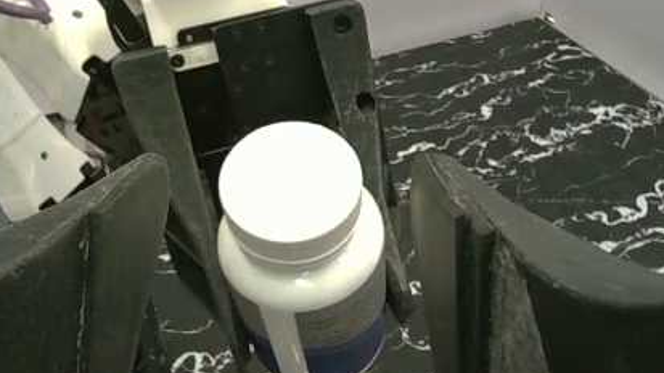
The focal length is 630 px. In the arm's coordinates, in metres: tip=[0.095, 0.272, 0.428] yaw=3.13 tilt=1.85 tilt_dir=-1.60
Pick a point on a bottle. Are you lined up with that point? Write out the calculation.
Bottle: at (301, 235)
Where the gripper would land, going straight down: (293, 248)
Gap right in the picture ≈ 0.003 m
Gap up in the picture ≈ -0.001 m
Picture right, in the arm's axes = (cos(yaw), sin(yaw)) = (cos(3.13), sin(3.13)) = (-1.000, 0.012)
Picture up, in the arm's axes = (-sin(yaw), cos(yaw)) = (-0.012, -1.000)
Move = gap right × picture right + gap up × picture up = 0.003 × (-1.000, 0.012) + (-0.001) × (-0.012, -1.000) = (-0.003, 0.001) m
Target = tip + move = (0.095, 0.272) + (-0.003, 0.001) = (0.092, 0.273) m
Distance to move = √((-0.003)² + 0.001²) = 0.003 m
Lined up (within 0.02 m)? 0.003 < 0.02, so yes
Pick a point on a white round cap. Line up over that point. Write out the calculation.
White round cap: at (291, 179)
Where the gripper would land, going straight down: (293, 248)
Gap right in the picture ≈ 0.000 m
Gap up in the picture ≈ 0.016 m
Picture right, in the arm's axes = (cos(yaw), sin(yaw)) = (cos(3.13), sin(3.13)) = (-1.000, 0.012)
Picture up, in the arm's axes = (-sin(yaw), cos(yaw)) = (-0.012, -1.000)
Move = gap right × picture right + gap up × picture up = 0.000 × (-1.000, 0.012) + 0.016 × (-0.012, -1.000) = (0.000, -0.016) m
Target = tip + move = (0.095, 0.272) + (0.000, -0.016) = (0.095, 0.256) m
Distance to move = √(0.000² + (-0.016)²) = 0.016 m
Lined up already (within 0.02 m)? 0.016 < 0.02, so yes
